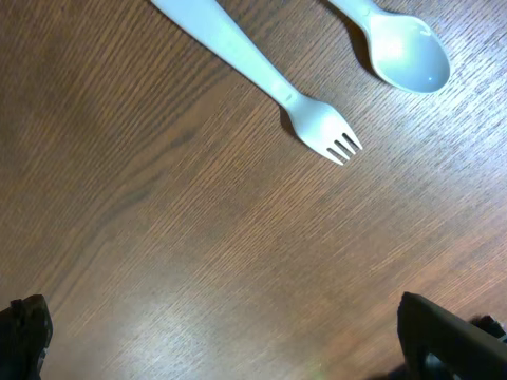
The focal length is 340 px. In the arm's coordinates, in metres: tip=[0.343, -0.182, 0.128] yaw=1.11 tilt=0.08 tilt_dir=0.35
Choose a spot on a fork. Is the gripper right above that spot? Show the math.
Fork: at (322, 130)
Going straight down, the gripper lands at: (204, 143)
Gap right in the picture ≈ 0.070 m
Gap up in the picture ≈ 0.011 m
Picture right, in the arm's axes = (cos(yaw), sin(yaw)) = (cos(1.11), sin(1.11)) = (0.445, 0.896)
Picture up, in the arm's axes = (-sin(yaw), cos(yaw)) = (-0.896, 0.445)
Move = gap right · picture right + gap up · picture up = 0.070 · (0.445, 0.896) + 0.011 · (-0.896, 0.445) = (0.021, 0.068) m
Target = tip + move = (0.343, -0.182) + (0.021, 0.068) = (0.364, -0.114) m
Distance to move = √(0.021² + 0.068²) = 0.071 m
Lined up (within 0.02 m)? 0.071 ≥ 0.02, so no
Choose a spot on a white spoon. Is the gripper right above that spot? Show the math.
White spoon: at (410, 59)
Going straight down, the gripper lands at: (204, 143)
Gap right in the picture ≈ 0.114 m
Gap up in the picture ≈ 0.051 m
Picture right, in the arm's axes = (cos(yaw), sin(yaw)) = (cos(1.11), sin(1.11)) = (0.445, 0.896)
Picture up, in the arm's axes = (-sin(yaw), cos(yaw)) = (-0.896, 0.445)
Move = gap right · picture right + gap up · picture up = 0.114 · (0.445, 0.896) + 0.051 · (-0.896, 0.445) = (0.005, 0.125) m
Target = tip + move = (0.343, -0.182) + (0.005, 0.125) = (0.348, -0.057) m
Distance to move = √(0.005² + 0.125²) = 0.125 m
Lined up (within 0.02 m)? 0.125 ≥ 0.02, so no
